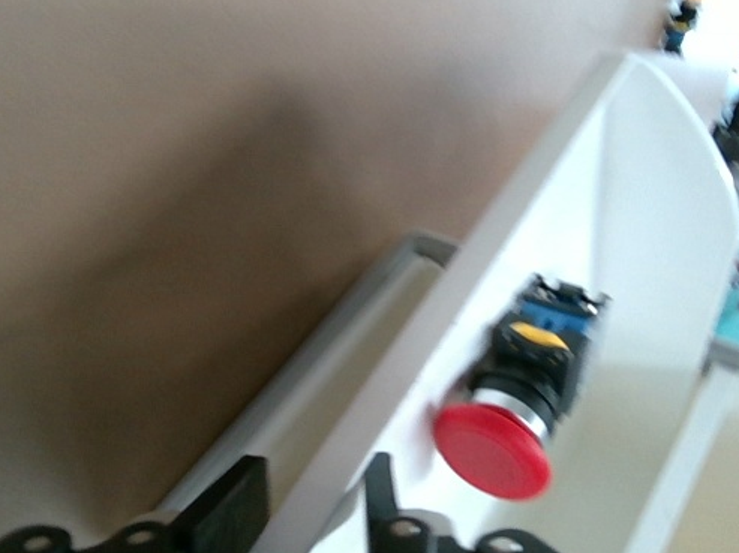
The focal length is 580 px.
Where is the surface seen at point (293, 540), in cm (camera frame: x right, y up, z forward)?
(-1.8, -6.1, 13.4)

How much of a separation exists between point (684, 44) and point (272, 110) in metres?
0.811

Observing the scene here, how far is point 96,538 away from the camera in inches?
12.09

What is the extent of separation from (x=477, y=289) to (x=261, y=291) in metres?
0.185

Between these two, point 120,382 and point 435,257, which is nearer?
point 120,382

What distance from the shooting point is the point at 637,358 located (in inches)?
13.13

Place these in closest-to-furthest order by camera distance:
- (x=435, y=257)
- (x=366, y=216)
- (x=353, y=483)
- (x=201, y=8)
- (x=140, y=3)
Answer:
(x=353, y=483) → (x=140, y=3) → (x=201, y=8) → (x=366, y=216) → (x=435, y=257)

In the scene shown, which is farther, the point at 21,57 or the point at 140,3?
the point at 140,3

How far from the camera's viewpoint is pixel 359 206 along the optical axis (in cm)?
38.1

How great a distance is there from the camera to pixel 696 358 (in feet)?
1.089

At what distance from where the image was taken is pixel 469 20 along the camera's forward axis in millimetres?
401

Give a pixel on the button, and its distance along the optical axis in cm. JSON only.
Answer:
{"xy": [514, 406], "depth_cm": 18.8}

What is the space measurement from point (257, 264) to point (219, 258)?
0.028 meters

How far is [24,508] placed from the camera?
0.264 metres

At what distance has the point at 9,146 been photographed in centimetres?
20.1

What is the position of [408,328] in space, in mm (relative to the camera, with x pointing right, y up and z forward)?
(11, -15, 172)

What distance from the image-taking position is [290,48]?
0.937 ft

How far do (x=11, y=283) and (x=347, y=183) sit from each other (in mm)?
199

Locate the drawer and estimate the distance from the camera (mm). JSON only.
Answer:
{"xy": [643, 198], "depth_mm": 270}
